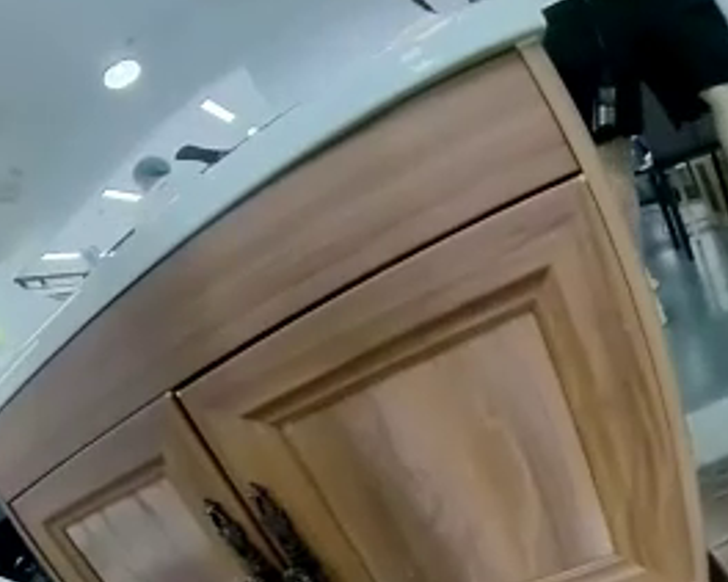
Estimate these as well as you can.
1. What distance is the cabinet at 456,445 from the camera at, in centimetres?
23.5 cm
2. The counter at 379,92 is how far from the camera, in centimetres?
22.2 cm
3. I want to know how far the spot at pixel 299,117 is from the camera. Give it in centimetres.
23.2 cm
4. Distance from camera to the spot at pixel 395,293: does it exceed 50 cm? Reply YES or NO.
NO
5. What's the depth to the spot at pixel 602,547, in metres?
0.217 m
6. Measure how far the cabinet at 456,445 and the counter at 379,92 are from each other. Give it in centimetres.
20.1 cm
